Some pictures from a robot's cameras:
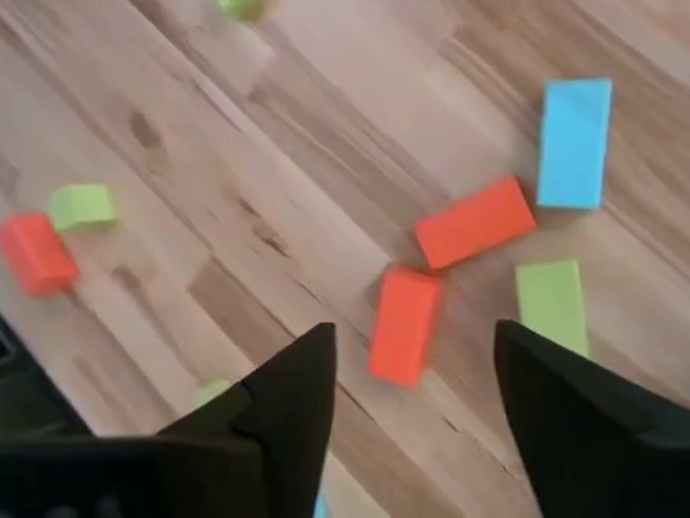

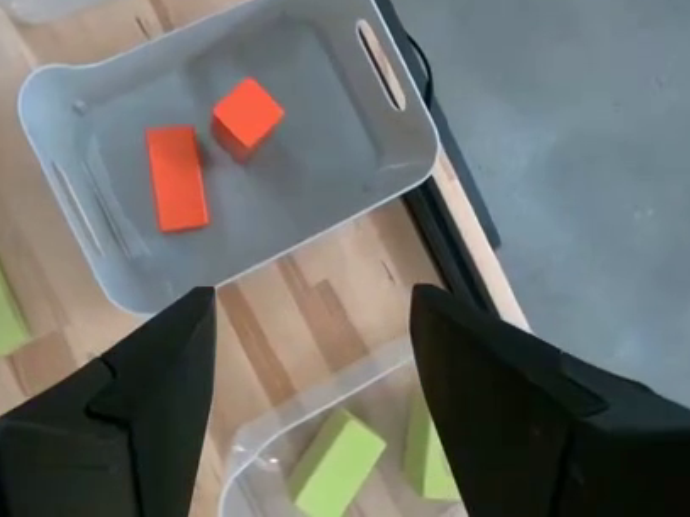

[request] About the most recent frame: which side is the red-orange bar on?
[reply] Left.
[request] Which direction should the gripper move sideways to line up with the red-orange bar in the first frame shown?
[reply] Right.
